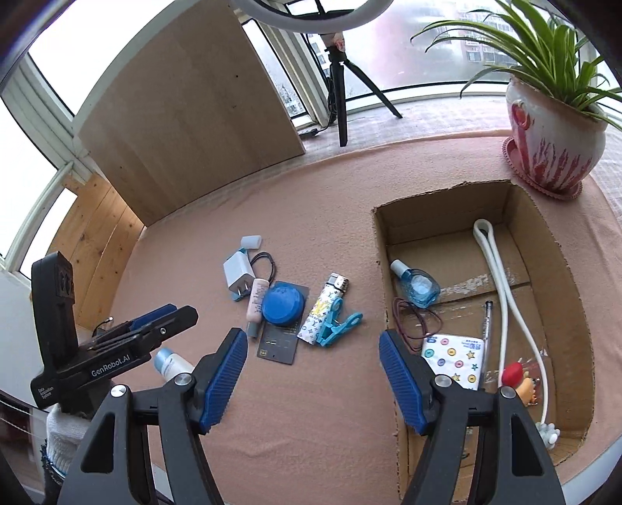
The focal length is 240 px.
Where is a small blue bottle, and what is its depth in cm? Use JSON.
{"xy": [420, 288], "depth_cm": 20.3}
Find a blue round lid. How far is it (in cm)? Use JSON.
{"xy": [283, 302], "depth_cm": 26.7}
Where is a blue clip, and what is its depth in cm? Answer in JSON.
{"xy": [331, 330], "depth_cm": 23.9}
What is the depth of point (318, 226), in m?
0.323
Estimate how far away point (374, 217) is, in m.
0.210
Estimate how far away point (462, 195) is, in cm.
19.6
